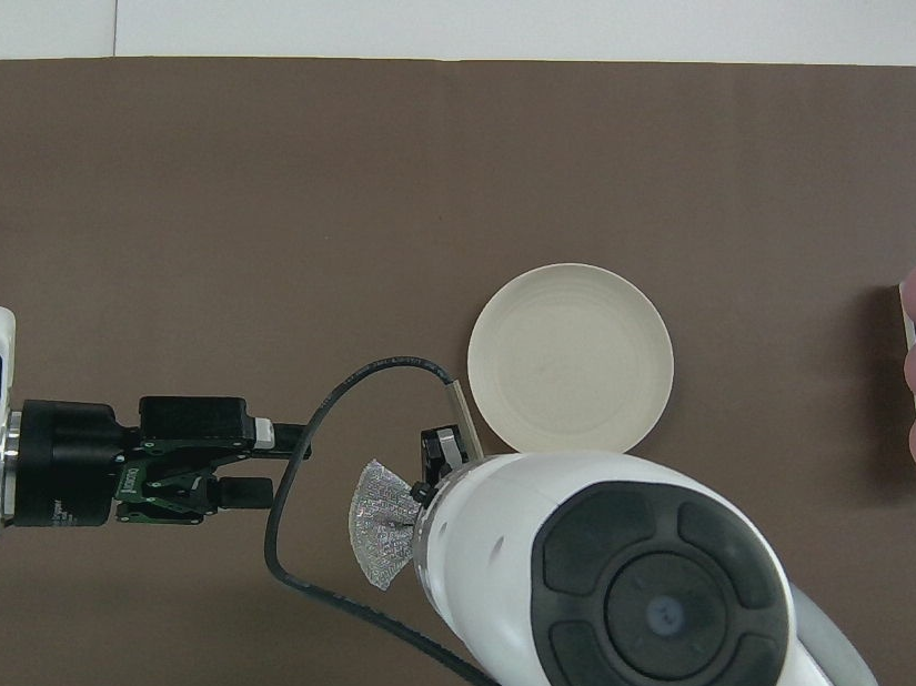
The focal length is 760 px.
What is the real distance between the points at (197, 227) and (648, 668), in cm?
80.4
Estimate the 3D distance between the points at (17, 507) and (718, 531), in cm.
38.1
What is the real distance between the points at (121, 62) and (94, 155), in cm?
11.5
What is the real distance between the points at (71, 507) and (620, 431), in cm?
58.0
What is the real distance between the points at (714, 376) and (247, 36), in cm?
67.7
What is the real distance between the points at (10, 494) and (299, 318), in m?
0.479
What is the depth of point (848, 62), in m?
0.897
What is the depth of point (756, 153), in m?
0.886
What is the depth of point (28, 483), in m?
0.419
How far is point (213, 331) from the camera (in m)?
0.872
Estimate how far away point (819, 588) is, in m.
0.834
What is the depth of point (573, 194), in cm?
88.3
